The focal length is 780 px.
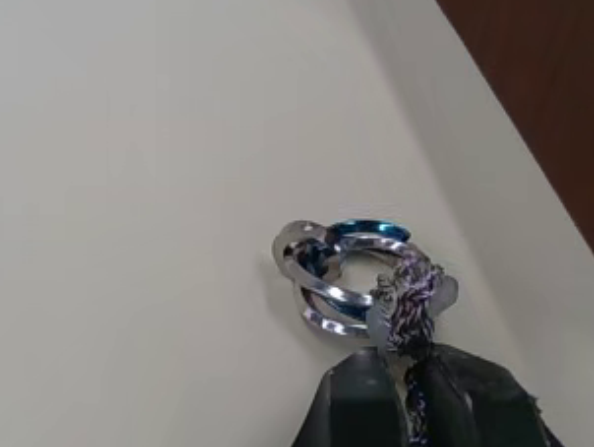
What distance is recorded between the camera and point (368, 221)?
0.118 m

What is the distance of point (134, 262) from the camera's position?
0.371 ft

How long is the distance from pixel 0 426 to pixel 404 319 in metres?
0.051

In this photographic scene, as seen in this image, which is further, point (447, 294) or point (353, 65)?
point (353, 65)

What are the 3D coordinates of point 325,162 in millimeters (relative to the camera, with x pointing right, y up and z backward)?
(5, 10, -131)

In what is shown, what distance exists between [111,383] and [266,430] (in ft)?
0.068

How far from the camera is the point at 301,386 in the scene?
10.0cm

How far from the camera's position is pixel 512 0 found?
0.147m

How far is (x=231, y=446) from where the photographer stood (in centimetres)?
9.3

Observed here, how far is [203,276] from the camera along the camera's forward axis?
0.112m

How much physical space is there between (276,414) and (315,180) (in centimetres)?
4.5

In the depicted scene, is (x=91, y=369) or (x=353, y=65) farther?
(x=353, y=65)

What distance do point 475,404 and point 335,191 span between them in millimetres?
57

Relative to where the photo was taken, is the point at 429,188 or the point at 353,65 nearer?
the point at 429,188

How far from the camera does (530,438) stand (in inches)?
2.78

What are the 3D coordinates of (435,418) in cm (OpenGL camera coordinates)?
(1.5, -2.1, -8.2)

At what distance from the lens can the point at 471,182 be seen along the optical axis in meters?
0.130

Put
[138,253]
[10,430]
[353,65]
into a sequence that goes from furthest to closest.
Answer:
[353,65] > [138,253] > [10,430]

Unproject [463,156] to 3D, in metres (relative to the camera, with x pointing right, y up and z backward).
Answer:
(0.029, 0.011, -0.135)

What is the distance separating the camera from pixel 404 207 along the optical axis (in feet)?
0.409

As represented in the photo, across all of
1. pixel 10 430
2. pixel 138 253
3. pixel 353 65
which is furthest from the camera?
pixel 353 65

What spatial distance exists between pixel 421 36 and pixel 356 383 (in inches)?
3.99
